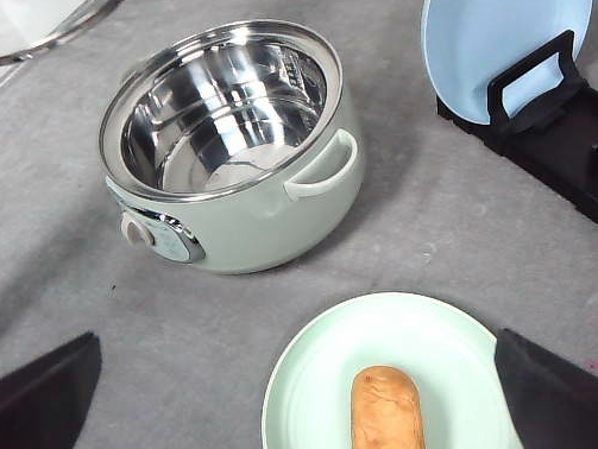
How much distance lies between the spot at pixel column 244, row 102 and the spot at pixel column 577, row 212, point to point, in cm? My estimate is 35.1 cm.
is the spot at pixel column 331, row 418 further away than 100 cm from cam No.
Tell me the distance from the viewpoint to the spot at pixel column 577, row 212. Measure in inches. Maybe 19.3 in.
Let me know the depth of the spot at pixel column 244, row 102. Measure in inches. Maybe 23.3 in.
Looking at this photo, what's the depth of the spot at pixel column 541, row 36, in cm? 54.4 cm or so.
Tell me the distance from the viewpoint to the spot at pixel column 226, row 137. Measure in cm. That's 60.8 cm.
